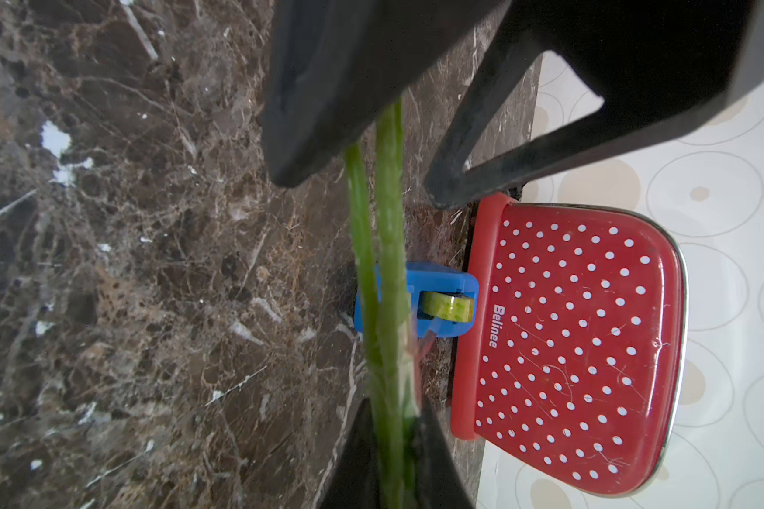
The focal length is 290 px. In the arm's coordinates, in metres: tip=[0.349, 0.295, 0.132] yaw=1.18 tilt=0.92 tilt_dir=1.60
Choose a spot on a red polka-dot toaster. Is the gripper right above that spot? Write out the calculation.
Red polka-dot toaster: at (572, 348)
Where the gripper would land: (243, 319)
Offset right in the picture: about 0.231 m
Offset up in the picture: about -0.059 m
Picture right, in the arm's axes = (cos(yaw), sin(yaw)) = (cos(1.18), sin(1.18)) = (0.381, 0.925)
Picture up, in the arm's axes = (-sin(yaw), cos(yaw)) = (-0.925, 0.381)
Move = offset right * picture right + offset up * picture up = 0.231 * (0.381, 0.925) + (-0.059) * (-0.925, 0.381) = (0.143, 0.191) m
Target = tip + move = (0.349, 0.295) + (0.143, 0.191) = (0.492, 0.486) m
Distance to move = sqrt(0.143^2 + 0.191^2) = 0.239 m
Lined up (within 0.02 m)? 0.239 >= 0.02, so no
